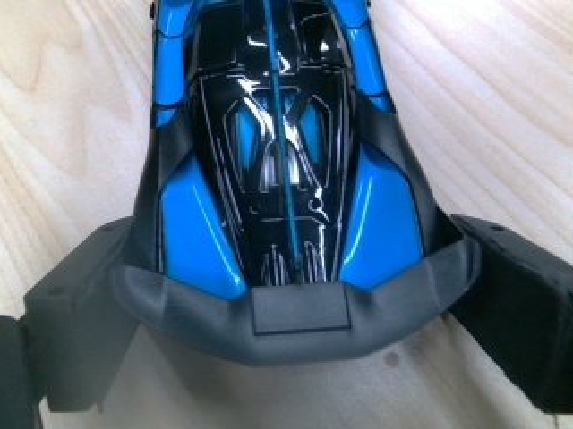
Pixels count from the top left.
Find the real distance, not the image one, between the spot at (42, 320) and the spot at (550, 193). 13.3 centimetres or so.
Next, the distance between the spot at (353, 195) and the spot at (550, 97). The distance is about 10.2 centimetres.
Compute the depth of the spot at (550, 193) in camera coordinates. I'd estimate 11.9 centimetres.
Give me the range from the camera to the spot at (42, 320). Approximately 5.8 centimetres.
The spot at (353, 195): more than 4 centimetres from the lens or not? Yes
